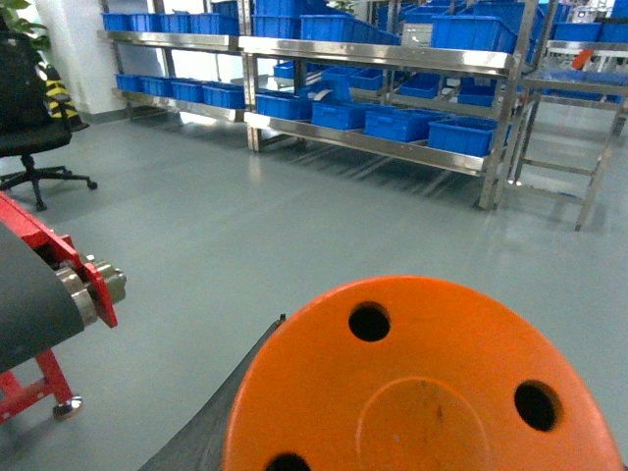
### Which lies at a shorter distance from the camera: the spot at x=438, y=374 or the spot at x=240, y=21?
The spot at x=438, y=374 is the nearer one.

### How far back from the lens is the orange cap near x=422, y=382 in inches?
The camera is 3.1 inches from the orange cap near x=422, y=382.

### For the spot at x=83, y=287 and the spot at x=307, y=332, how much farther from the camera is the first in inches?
17.0 inches.

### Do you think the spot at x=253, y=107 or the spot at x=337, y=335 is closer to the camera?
The spot at x=337, y=335 is closer.

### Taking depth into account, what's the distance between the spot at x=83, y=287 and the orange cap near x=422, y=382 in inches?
Straight line: 21.7 inches.

